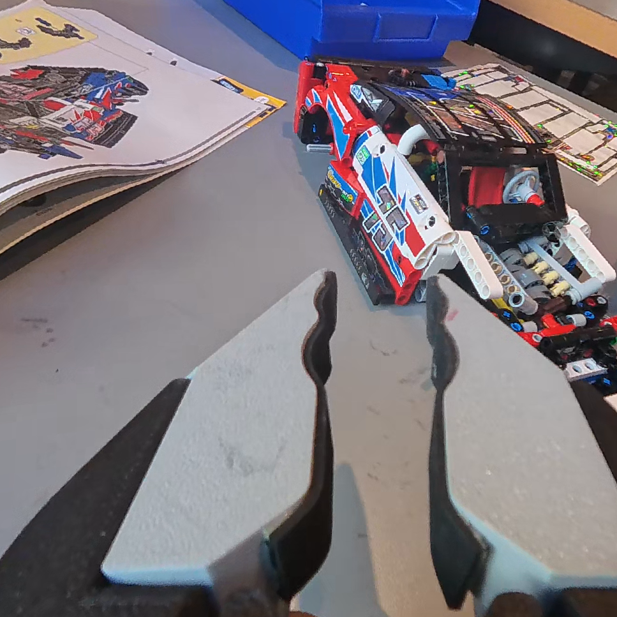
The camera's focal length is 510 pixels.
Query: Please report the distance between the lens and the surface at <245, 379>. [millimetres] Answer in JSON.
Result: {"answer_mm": 96}
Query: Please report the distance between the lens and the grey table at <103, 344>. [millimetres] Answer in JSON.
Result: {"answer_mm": 218}
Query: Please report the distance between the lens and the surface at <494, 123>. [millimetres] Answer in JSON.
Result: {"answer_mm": 269}
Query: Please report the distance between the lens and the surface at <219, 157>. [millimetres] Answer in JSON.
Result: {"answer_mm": 332}
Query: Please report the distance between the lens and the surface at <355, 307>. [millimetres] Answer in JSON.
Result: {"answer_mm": 256}
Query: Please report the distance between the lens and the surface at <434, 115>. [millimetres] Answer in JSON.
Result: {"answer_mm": 261}
